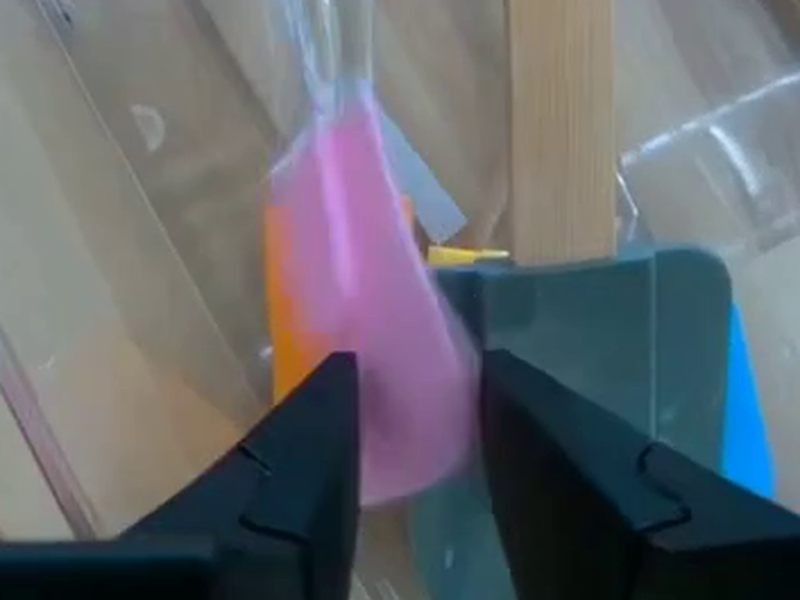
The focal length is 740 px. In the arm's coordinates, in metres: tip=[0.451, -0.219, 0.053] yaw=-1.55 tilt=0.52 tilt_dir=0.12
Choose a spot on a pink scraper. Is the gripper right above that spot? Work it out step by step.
Pink scraper: pixel (377, 352)
Going straight down, the gripper lands at: (433, 391)
Offset right in the image ≈ -0.008 m
Offset up in the image ≈ 0.006 m
Image right, in the arm's axes = (cos(yaw), sin(yaw)) = (cos(-1.55), sin(-1.55)) = (0.021, -1.000)
Image up, in the arm's axes = (-sin(yaw), cos(yaw)) = (1.000, 0.021)
Move = offset right * image right + offset up * image up = -0.008 * (0.021, -1.000) + 0.006 * (1.000, 0.021) = (0.006, 0.008) m
New position = tip + move = (0.451, -0.219) + (0.006, 0.008) = (0.457, -0.211) m
Distance to move = sqrt(0.006^2 + 0.008^2) = 0.010 m
Lined up (within 0.02 m)? 0.010 < 0.02, so yes
